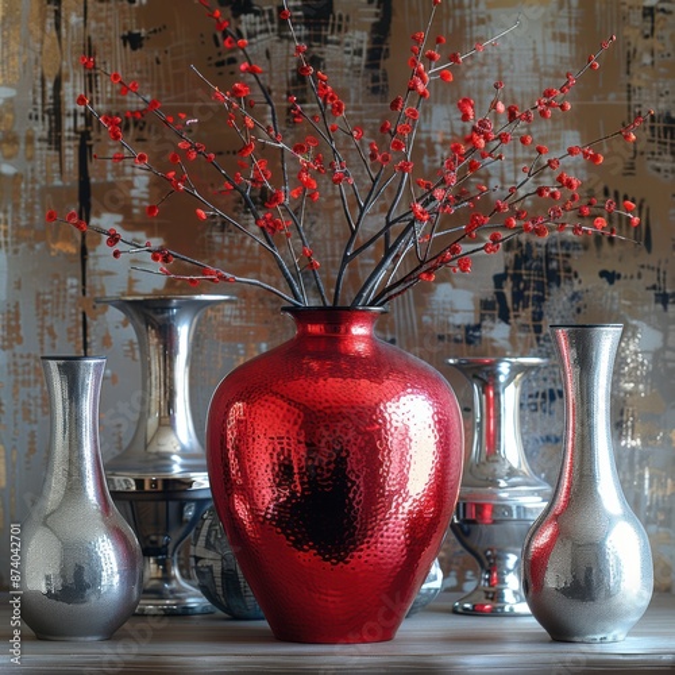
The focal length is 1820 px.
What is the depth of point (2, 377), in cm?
229.0
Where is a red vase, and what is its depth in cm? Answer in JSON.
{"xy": [334, 475], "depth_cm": 186.2}
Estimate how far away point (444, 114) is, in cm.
228.4
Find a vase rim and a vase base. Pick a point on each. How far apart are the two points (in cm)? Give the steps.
Vase rim: pixel (162, 297), depth ~ 212.2 cm
Vase base: pixel (336, 639), depth ~ 191.3 cm
Gap across the image ~ 41.6 cm
Depth gap = 212.2 - 191.3 = 20.9 cm
Total distance = sqrt(gap across the image**2 + depth gap**2) = sqrt(41.6**2 + 20.9**2) = 46.6 cm
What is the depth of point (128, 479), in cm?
208.6
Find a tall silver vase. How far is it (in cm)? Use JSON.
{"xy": [162, 450], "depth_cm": 213.5}
